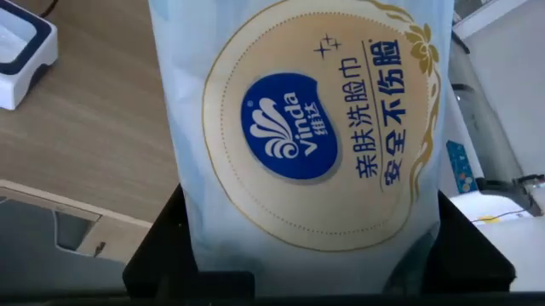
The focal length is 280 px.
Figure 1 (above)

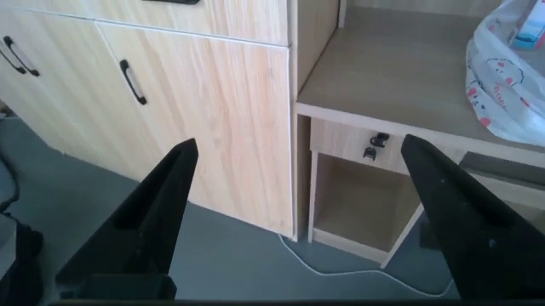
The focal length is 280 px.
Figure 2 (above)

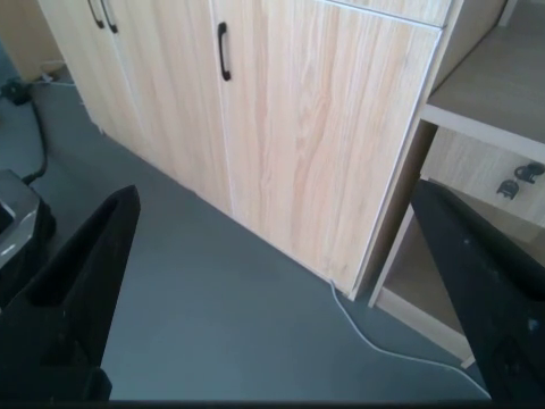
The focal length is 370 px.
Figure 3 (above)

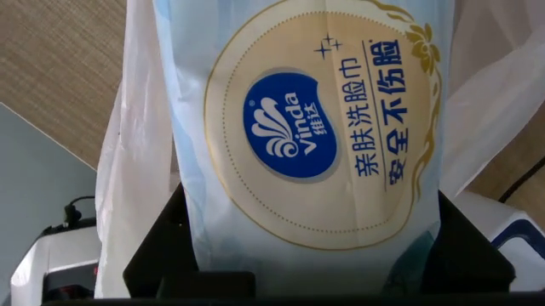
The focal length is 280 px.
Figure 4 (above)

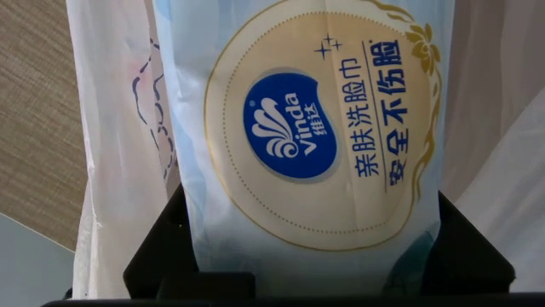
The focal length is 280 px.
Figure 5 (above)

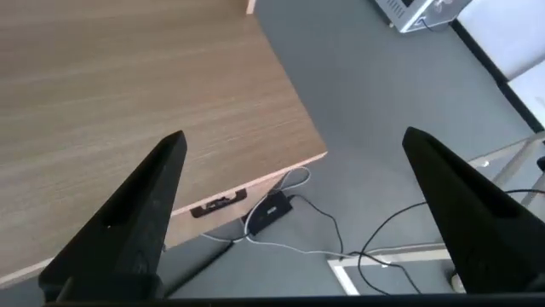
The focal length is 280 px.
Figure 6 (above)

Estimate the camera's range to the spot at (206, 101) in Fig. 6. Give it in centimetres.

48.1

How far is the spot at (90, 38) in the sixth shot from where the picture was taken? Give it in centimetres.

45.8

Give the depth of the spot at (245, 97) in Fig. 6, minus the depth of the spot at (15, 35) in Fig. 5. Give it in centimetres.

33.3

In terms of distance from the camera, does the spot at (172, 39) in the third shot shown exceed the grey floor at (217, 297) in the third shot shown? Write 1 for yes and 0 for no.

0

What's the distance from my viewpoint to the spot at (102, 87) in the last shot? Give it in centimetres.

43.1

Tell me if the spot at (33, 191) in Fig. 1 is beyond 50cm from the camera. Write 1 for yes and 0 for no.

0

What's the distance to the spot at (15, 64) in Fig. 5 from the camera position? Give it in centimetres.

17.6

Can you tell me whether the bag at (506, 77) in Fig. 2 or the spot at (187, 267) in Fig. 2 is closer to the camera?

bag at (506, 77) in Fig. 2

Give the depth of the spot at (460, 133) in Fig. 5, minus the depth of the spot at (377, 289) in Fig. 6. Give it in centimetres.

-99.0

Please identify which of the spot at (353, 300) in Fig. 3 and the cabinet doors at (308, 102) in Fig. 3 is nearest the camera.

cabinet doors at (308, 102) in Fig. 3

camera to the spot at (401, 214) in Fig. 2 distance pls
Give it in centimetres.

79.5

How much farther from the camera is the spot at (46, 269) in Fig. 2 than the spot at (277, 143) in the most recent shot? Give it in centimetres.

45.3

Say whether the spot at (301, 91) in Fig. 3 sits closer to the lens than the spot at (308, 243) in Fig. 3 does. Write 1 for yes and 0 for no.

1

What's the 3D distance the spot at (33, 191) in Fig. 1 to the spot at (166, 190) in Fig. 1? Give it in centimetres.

16.6

